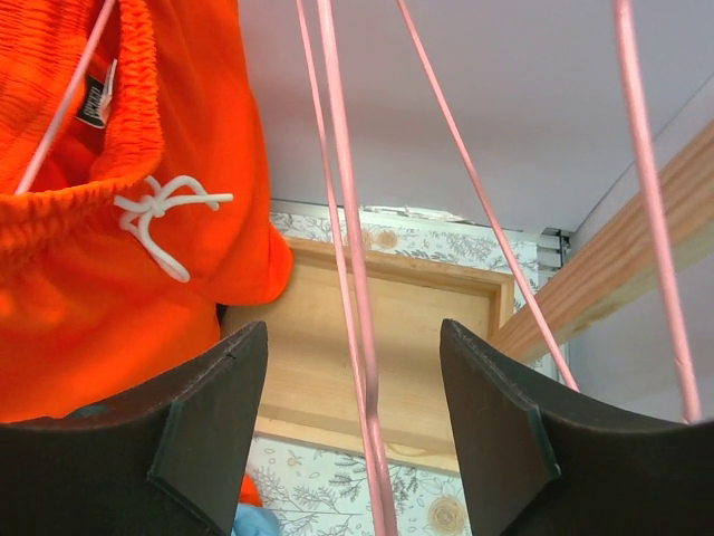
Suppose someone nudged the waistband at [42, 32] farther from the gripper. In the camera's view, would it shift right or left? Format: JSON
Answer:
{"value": "left"}
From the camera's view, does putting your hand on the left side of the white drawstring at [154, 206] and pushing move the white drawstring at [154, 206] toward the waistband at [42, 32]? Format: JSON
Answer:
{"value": "no"}
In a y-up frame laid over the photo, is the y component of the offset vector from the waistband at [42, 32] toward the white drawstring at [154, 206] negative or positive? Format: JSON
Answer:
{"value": "negative"}
